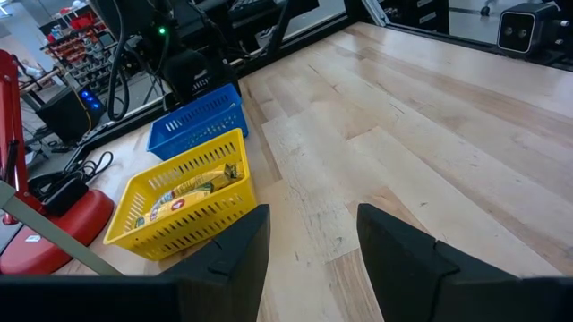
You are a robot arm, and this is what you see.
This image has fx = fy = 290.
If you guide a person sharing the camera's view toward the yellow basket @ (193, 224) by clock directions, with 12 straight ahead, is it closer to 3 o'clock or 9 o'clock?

9 o'clock

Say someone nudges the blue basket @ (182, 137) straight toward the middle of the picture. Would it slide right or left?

right

